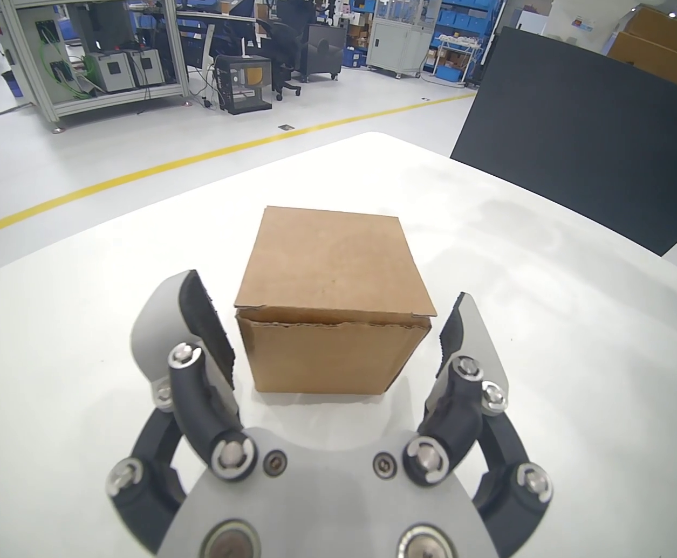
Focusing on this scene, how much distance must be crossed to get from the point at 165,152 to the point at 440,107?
148.90 inches

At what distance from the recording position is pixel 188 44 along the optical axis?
2.289 m

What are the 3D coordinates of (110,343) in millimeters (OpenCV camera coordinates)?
(-158, 45, 166)

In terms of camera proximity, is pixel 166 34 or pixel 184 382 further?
pixel 166 34

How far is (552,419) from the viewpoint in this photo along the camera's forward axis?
16.8cm

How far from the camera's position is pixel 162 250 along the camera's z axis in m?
0.231

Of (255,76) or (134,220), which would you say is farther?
(255,76)

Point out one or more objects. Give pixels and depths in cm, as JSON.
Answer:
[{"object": "smooth white desk", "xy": [533, 330], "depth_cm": 22.0}]

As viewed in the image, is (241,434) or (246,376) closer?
(241,434)

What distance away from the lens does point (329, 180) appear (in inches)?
14.04

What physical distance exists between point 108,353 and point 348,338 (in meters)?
0.169

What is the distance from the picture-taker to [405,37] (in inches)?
186.39

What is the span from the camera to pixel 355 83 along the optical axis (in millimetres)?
4104

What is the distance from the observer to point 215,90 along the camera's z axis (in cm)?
245.8

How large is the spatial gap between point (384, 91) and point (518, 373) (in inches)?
189.11

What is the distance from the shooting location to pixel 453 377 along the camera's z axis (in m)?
0.081

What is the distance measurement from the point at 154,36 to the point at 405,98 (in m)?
3.213

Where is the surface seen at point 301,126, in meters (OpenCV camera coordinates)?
(-0.351, -1.439, 2.420)
